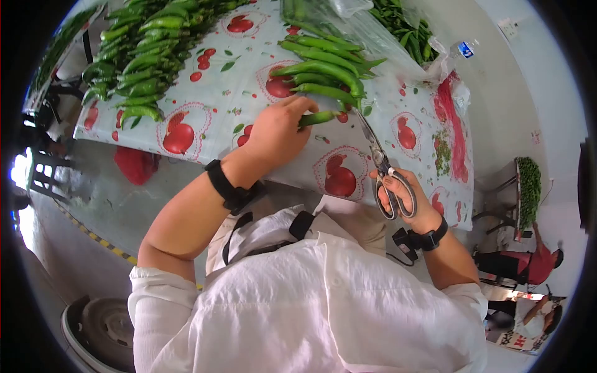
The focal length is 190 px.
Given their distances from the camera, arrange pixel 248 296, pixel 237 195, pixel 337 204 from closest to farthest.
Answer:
pixel 248 296 < pixel 237 195 < pixel 337 204

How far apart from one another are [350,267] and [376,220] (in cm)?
26.9

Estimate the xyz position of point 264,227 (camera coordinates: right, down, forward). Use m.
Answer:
(-0.077, 0.084, 0.373)

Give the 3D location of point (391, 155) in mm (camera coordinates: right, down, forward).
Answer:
(189, -65, 368)

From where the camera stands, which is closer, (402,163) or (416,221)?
(416,221)

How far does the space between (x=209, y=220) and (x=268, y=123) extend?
151 mm

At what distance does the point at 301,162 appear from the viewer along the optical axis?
1.058 feet

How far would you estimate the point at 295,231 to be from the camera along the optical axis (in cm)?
30.7

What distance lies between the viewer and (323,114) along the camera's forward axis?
0.242m

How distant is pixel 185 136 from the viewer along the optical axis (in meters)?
0.273

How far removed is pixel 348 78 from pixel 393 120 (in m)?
0.153

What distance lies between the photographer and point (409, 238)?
303 mm

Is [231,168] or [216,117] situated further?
[216,117]

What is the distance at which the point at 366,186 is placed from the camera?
346 mm

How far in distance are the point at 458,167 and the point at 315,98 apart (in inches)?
19.21

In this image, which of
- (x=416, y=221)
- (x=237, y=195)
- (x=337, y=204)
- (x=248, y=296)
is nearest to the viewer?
(x=248, y=296)

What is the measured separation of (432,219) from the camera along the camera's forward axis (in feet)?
0.867

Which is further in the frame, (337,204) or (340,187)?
(337,204)

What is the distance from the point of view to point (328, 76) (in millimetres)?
322

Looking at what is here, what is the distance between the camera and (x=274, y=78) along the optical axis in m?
0.319

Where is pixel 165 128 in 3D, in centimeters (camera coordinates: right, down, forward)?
(-24.6, -10.3, 26.5)

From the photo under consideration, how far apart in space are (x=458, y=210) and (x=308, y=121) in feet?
1.743

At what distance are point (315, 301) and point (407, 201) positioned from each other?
20.8 cm
